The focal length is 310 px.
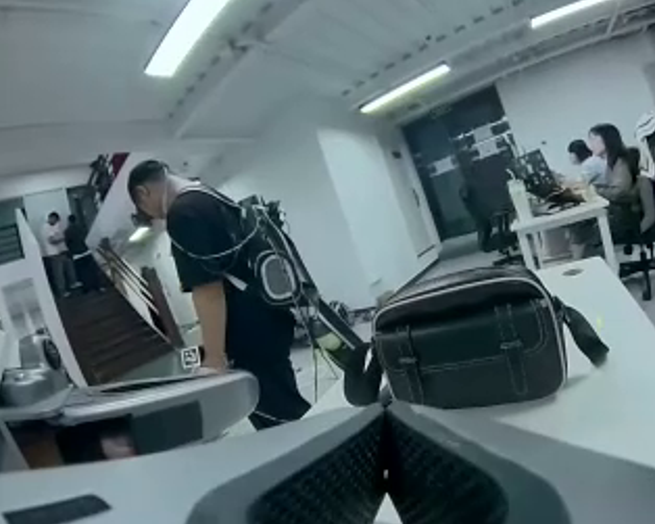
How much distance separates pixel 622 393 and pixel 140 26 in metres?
2.871

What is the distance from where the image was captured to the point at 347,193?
145.54 inches

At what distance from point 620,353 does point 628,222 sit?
6.022 ft

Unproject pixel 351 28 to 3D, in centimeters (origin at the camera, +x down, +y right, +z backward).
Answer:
(-213.9, 14.1, -253.1)

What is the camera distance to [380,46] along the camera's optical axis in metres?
2.961

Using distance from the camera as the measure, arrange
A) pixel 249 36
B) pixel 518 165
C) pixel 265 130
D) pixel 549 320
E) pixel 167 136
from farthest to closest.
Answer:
pixel 265 130, pixel 167 136, pixel 249 36, pixel 518 165, pixel 549 320

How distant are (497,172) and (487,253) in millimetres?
1243

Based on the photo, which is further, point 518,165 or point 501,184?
point 501,184

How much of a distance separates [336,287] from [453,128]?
3.001m

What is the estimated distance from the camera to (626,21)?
231.8 centimetres

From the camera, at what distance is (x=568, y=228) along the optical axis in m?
1.840

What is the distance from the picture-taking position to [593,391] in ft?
0.958

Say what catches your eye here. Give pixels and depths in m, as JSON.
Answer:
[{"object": "bag", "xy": [474, 332], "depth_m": 0.344}]

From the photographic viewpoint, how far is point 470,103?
4123mm

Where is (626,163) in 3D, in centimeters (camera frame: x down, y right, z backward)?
(-60.8, 178.3, -135.4)

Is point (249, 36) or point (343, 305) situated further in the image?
point (343, 305)

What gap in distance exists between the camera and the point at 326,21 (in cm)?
237.6

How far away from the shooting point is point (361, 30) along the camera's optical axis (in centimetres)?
259.8
